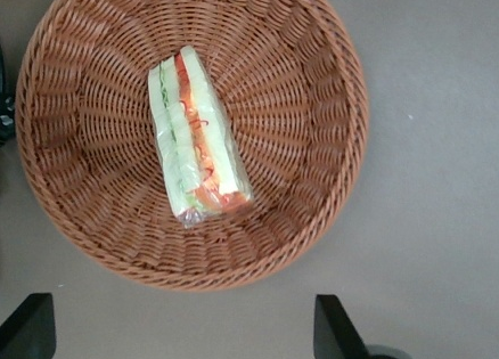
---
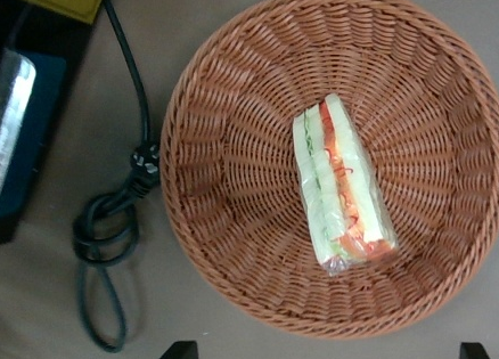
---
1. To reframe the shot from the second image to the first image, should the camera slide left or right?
Right.
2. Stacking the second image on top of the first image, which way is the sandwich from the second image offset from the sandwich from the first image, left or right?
Right.
